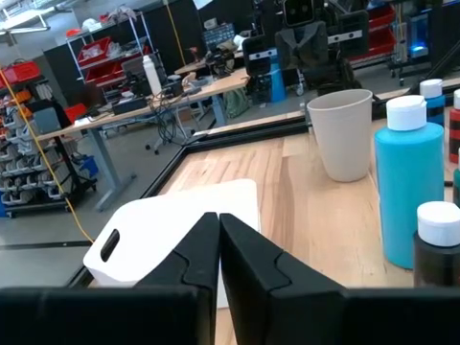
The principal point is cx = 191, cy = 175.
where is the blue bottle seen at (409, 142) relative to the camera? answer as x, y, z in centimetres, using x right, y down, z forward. [17.3, -2.6, 24.3]
